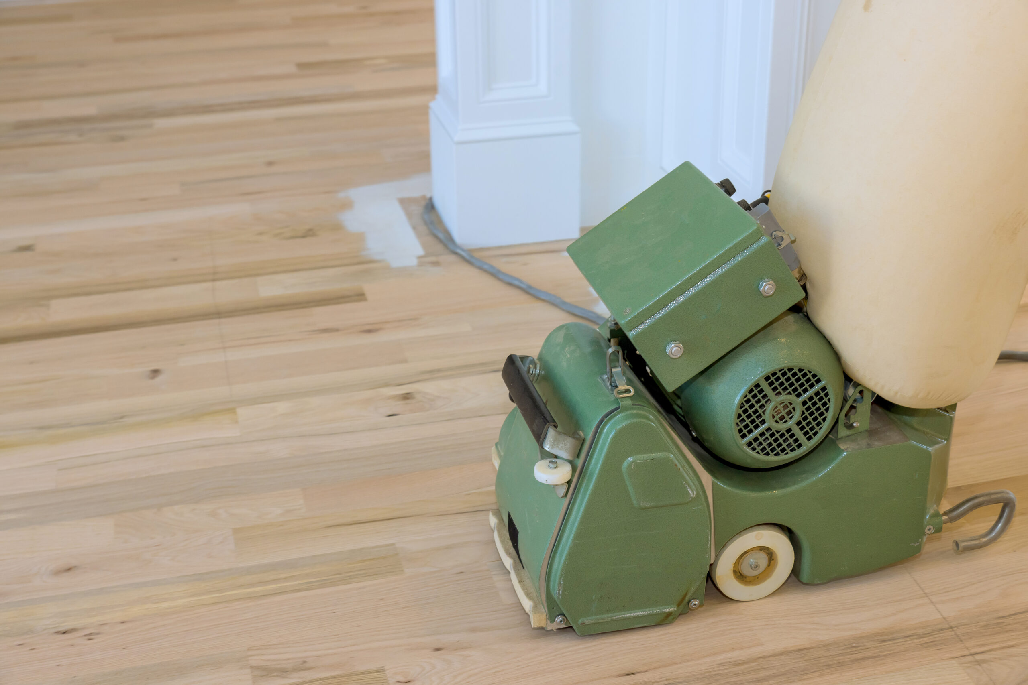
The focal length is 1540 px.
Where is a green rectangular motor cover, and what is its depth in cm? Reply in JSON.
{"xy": [685, 273], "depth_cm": 214.2}
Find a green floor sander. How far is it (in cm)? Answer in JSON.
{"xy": [703, 429], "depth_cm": 225.2}
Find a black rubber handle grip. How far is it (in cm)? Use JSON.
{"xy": [527, 397], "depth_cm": 224.5}
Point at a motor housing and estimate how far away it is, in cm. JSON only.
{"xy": [768, 395], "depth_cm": 219.6}
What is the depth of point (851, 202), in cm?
215.0
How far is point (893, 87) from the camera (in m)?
2.083
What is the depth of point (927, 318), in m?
2.155
